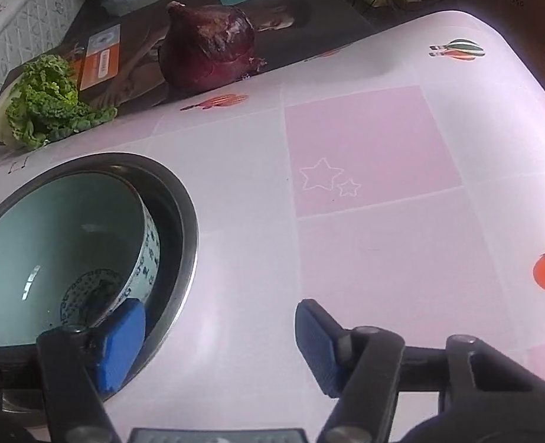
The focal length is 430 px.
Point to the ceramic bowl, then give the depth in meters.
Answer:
(58, 235), 0.236 meters

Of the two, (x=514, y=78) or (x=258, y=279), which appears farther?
(x=514, y=78)

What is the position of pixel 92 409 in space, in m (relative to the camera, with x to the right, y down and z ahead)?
(-0.027, 0.030, 0.061)

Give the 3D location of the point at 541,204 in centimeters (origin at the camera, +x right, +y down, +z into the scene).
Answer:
(15.2, -0.8, 21.5)

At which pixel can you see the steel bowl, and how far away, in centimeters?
(186, 235), 19.9 centimeters

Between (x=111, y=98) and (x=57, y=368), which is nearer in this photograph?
(x=57, y=368)

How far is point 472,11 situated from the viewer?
2.580 ft

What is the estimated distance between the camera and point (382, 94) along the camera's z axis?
0.298 m

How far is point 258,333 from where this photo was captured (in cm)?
21.3

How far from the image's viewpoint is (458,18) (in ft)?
1.213

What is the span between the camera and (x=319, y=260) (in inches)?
9.09

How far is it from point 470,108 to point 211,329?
0.715ft

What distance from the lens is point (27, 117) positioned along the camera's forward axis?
41.3cm

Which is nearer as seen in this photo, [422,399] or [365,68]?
[422,399]

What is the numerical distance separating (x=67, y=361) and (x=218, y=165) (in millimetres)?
227

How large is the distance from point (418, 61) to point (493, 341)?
22.6 cm

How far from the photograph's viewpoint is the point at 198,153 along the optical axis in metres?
0.303

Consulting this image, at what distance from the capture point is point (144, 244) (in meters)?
0.191

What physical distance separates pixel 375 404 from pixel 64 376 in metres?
0.054
